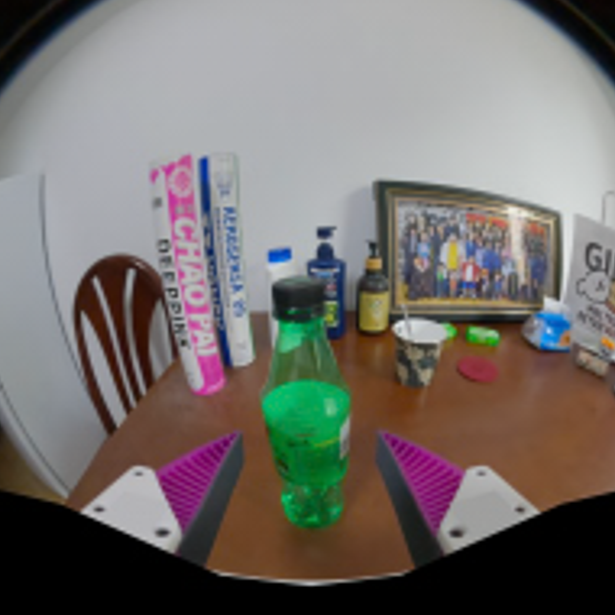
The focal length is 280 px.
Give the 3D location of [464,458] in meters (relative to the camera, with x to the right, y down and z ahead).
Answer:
(0.206, 0.192, 0.288)

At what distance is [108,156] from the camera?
2.223ft

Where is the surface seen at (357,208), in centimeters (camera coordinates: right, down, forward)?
(12.8, -25.6, 69.3)

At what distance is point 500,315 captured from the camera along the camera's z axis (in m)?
0.65

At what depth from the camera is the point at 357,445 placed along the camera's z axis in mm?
339

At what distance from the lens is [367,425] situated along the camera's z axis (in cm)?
37.1

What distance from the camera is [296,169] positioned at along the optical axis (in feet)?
2.20

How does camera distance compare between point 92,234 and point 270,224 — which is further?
point 92,234

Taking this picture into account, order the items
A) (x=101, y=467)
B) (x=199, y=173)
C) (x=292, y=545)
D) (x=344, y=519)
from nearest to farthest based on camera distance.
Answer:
(x=292, y=545)
(x=344, y=519)
(x=101, y=467)
(x=199, y=173)

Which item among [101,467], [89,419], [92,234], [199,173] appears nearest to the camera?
[101,467]

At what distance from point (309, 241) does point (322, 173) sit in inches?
7.26

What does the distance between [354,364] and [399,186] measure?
42.7 centimetres

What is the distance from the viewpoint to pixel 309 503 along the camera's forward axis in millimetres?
202

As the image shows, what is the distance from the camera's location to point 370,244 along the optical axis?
58.5cm

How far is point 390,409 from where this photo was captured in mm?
399

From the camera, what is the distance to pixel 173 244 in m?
0.36

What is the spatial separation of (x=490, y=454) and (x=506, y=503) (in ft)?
1.02

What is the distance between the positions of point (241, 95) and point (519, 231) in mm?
860

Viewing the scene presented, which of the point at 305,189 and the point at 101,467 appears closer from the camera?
the point at 101,467

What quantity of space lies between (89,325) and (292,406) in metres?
0.95

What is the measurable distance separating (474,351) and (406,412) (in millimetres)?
271

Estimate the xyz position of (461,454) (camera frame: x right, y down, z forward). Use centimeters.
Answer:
(20.3, 18.9, 29.4)
